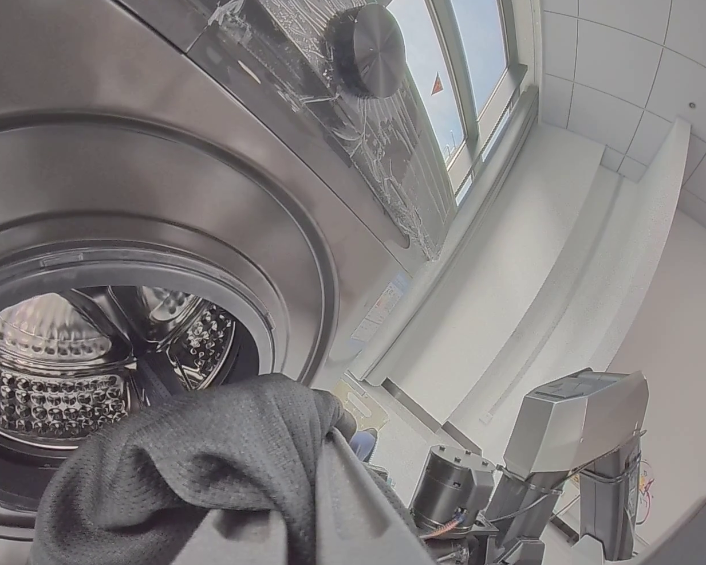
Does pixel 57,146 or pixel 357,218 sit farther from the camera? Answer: pixel 357,218
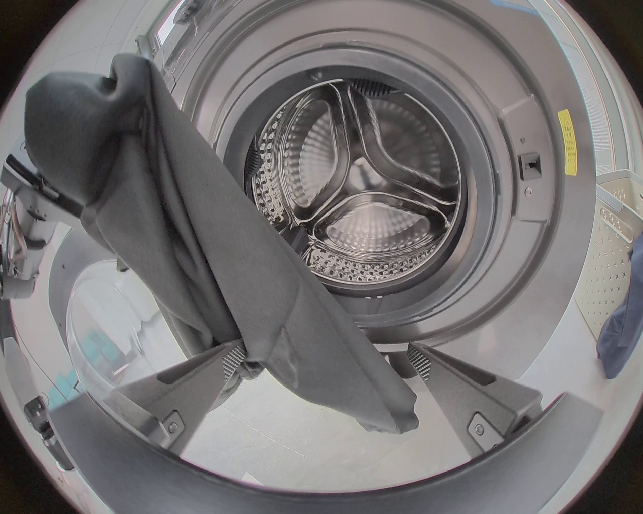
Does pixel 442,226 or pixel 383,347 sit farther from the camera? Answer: pixel 442,226
